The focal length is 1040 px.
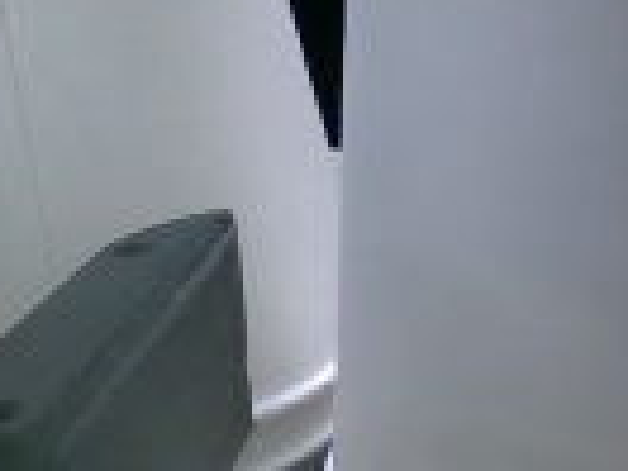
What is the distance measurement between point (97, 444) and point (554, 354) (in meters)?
0.066

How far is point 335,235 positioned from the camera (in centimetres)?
22.9

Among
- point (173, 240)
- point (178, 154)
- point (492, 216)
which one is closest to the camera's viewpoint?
point (173, 240)

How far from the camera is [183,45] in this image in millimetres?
194

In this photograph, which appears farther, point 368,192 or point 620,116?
point 368,192

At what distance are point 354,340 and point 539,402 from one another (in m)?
0.032

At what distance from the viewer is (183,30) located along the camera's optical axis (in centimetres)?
19.4

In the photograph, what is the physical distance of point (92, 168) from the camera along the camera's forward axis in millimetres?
198

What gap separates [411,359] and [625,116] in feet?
0.149

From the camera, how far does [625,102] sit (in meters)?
0.112

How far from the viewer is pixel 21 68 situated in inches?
7.61

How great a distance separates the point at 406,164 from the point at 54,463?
0.068 metres

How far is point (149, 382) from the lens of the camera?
0.084 meters

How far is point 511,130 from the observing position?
117mm

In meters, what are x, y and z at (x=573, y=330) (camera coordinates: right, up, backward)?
(0.032, -0.012, -0.124)

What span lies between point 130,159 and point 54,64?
0.021 m

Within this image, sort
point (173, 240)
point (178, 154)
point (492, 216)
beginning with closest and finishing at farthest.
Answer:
point (173, 240), point (492, 216), point (178, 154)

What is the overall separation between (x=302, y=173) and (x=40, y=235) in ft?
0.164

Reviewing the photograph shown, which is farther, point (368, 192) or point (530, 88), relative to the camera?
point (368, 192)

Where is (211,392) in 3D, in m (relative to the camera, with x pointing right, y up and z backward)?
(-0.009, -0.014, -0.097)

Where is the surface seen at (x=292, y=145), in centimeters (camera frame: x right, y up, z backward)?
(-0.4, 1.8, -21.4)

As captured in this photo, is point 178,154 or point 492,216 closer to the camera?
point 492,216

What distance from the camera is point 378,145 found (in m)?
0.133
